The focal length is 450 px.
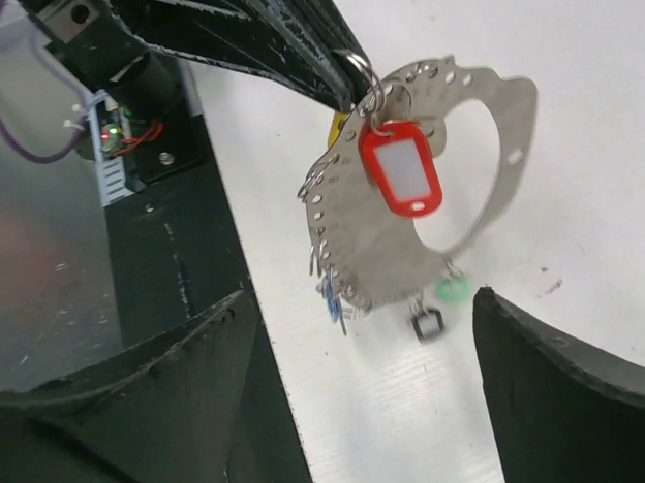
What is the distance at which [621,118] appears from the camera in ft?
1.261

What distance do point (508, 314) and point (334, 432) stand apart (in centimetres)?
26.8

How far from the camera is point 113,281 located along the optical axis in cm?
44.4

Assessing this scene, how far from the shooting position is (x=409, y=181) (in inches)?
6.25

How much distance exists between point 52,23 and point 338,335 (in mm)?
340

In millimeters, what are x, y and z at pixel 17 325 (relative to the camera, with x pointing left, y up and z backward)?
(289, -81, -452)

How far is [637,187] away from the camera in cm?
35.7

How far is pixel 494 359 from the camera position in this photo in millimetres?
117

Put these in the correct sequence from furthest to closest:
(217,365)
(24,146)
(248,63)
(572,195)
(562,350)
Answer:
(24,146)
(572,195)
(248,63)
(217,365)
(562,350)

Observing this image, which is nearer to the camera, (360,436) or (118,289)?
(360,436)

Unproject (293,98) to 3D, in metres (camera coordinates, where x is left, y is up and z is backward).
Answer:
(0.030, 0.152, -0.481)

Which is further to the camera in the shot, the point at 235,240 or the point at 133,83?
the point at 133,83

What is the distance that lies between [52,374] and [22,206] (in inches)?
7.75

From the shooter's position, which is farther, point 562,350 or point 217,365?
point 217,365

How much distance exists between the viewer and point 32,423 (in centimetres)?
5.3

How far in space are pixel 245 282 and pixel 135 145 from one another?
20.8 centimetres

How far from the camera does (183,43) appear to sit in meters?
0.148

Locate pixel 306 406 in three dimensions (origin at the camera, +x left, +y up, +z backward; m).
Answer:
(0.012, -0.131, -0.357)

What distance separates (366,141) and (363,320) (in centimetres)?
24.5

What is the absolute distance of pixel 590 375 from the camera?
7.3 centimetres

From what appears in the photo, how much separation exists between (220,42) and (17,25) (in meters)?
0.670

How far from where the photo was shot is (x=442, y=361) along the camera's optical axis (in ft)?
1.127

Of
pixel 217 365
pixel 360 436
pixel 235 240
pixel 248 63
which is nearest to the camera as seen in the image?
pixel 217 365
